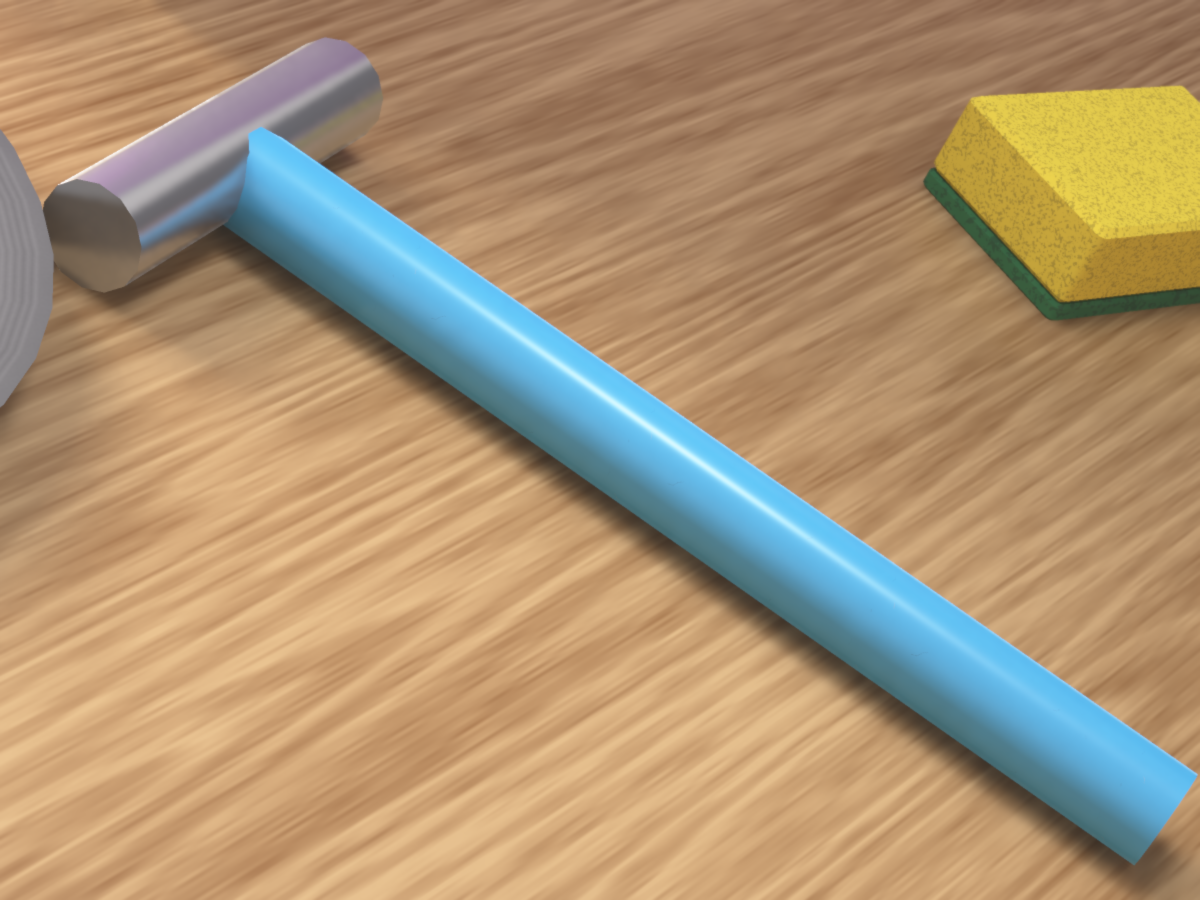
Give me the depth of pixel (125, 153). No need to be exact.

~767 mm.

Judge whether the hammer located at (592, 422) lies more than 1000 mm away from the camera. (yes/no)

No.

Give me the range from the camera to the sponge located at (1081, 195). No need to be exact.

~925 mm.

